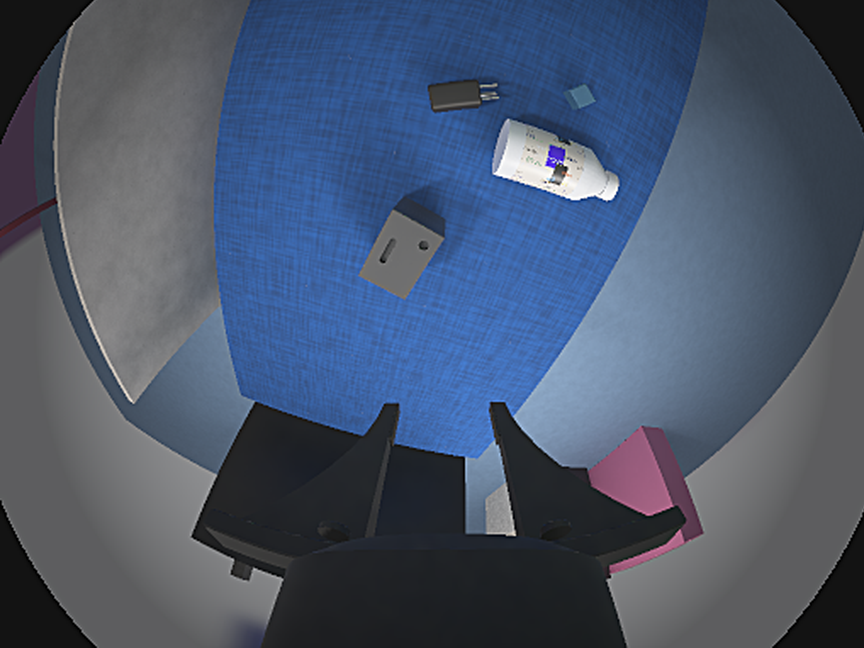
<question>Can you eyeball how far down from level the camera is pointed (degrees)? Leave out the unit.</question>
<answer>55</answer>
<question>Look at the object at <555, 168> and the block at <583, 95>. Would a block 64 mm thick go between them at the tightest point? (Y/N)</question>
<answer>N</answer>
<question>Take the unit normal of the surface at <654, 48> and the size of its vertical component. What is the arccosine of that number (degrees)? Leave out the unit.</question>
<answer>0</answer>
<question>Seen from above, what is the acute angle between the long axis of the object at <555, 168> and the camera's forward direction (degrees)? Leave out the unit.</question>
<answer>83</answer>
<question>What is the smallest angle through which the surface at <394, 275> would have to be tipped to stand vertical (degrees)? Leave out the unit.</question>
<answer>90</answer>
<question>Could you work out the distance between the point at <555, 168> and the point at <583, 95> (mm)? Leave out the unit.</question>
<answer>93</answer>
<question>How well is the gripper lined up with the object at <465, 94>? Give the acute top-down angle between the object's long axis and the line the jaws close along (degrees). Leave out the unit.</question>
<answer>8</answer>
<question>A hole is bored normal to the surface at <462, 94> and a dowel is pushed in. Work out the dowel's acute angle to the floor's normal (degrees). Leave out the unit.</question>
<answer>2</answer>
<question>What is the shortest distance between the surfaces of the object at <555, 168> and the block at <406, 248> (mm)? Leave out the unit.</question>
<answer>69</answer>
